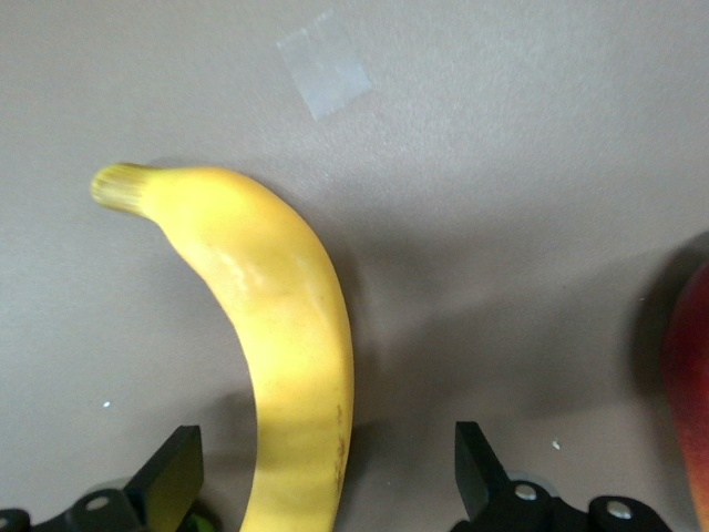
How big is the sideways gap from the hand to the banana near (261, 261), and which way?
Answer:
left: 1.9cm
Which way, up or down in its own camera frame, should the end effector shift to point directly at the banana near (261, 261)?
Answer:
up
